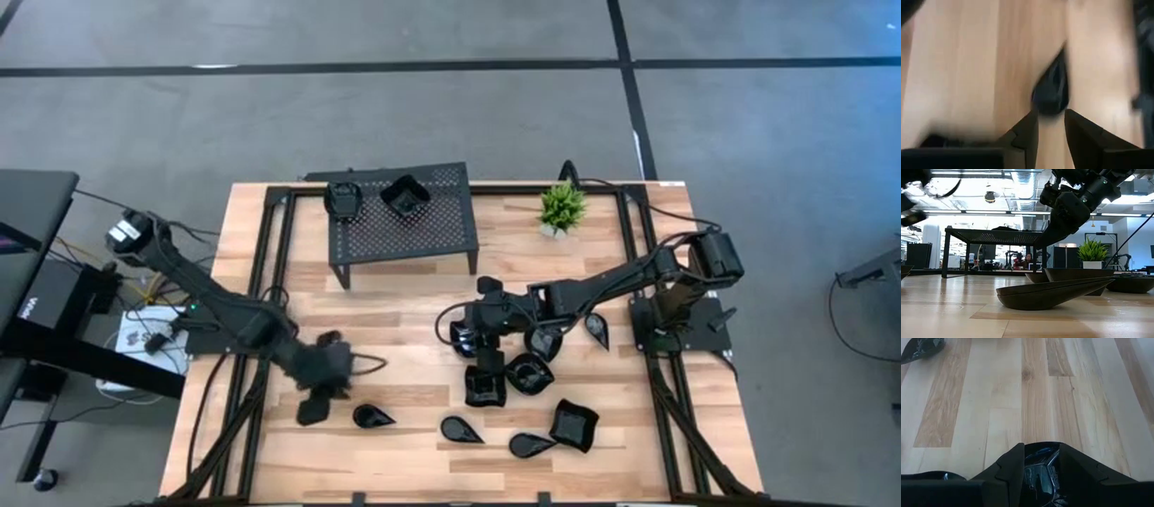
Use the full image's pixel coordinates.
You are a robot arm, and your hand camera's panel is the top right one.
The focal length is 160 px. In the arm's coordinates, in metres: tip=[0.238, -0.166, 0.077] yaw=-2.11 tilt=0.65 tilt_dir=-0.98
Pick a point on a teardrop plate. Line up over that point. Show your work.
Teardrop plate: at (1052, 90)
Where the gripper would land: (1024, 121)
Gap right in the image ≈ 0.031 m
Gap up in the image ≈ 0.037 m
Image right, in the arm's axes = (cos(yaw), sin(yaw)) = (cos(-2.11), sin(-2.11)) = (-0.513, -0.858)
Image up, in the arm's axes = (-sin(yaw), cos(yaw)) = (0.858, -0.513)
Move = gap right × image right + gap up × image up = 0.031 × (-0.513, -0.858) + 0.037 × (0.858, -0.513) = (0.016, -0.046) m
Goal = tip + move = (0.238, -0.166) + (0.016, -0.046) = (0.254, -0.212) m
Distance to move = √(0.016² + (-0.046)²) = 0.049 m
Lined up already (within 0.02 m)? 0.049 ≥ 0.02, so no
